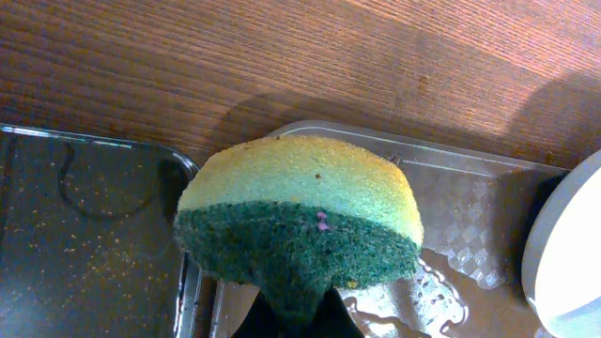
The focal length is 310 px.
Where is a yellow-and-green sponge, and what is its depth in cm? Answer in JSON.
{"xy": [300, 216], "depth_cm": 7.1}
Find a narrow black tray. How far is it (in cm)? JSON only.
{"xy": [85, 216], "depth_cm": 16.0}
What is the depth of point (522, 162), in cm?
24.3
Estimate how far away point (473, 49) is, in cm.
21.7
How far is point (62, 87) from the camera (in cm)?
15.0
